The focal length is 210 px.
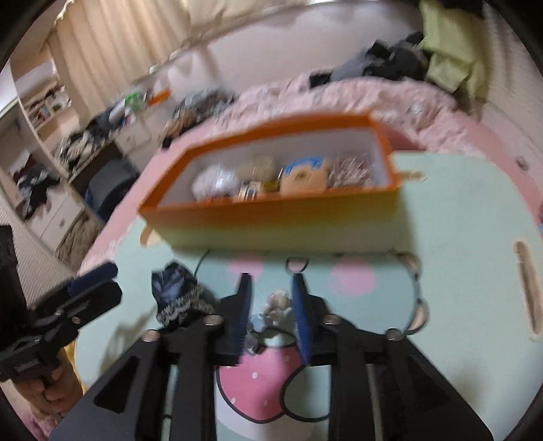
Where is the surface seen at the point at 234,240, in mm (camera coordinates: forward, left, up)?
(178, 31, -10)

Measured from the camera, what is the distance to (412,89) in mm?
425

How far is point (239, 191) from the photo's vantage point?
0.222 meters

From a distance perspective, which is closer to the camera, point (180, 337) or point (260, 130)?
point (180, 337)

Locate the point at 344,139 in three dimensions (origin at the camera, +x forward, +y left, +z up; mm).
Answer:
(197, -79, 93)

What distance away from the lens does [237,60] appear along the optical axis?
1.010m

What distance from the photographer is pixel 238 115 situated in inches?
33.14

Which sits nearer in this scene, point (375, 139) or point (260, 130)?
point (375, 139)

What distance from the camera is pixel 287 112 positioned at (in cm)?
56.3

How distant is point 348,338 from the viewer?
0.212 feet

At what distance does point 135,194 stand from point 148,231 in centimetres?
75.2

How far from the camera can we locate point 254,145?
23.7cm

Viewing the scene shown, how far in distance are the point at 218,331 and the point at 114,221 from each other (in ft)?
3.267

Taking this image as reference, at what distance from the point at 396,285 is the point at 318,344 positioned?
9.5 cm

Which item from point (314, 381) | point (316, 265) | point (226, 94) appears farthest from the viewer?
point (226, 94)

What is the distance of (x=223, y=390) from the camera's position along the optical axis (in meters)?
0.113

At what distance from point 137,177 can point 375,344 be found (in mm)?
1807
